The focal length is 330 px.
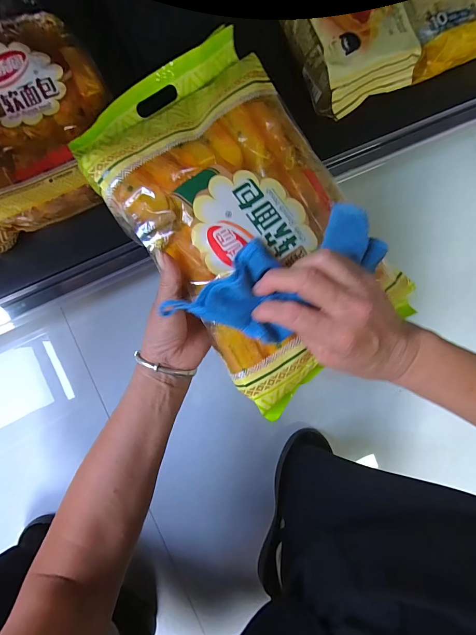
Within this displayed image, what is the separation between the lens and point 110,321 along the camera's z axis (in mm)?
552

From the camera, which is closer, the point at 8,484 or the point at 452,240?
the point at 8,484

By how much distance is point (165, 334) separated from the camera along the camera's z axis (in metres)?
0.315

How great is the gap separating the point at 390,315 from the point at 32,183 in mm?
414

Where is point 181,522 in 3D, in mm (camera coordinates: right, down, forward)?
(-96, 345, 547)

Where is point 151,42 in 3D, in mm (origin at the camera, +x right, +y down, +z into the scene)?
(-130, -412, 488)

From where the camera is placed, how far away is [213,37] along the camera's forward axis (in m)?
0.338

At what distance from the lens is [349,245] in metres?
0.294

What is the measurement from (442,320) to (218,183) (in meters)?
0.549

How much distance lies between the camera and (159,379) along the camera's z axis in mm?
326

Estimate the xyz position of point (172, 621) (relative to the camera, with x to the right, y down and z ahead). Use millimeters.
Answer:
(-104, 485, 518)

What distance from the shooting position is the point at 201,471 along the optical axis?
562mm

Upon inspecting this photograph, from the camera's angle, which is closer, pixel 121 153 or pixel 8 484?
pixel 121 153

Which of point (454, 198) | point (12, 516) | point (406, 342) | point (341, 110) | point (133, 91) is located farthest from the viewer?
point (454, 198)

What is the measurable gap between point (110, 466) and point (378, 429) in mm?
464

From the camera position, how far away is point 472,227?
586mm

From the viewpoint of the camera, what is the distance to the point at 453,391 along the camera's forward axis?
0.271 meters

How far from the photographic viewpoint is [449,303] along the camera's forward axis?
622mm

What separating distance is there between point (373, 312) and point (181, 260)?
0.173m

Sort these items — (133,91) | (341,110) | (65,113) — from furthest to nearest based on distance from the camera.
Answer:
(341,110)
(65,113)
(133,91)

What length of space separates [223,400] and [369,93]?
514mm

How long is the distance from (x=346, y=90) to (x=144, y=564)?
76.6cm

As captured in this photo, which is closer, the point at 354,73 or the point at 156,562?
the point at 354,73
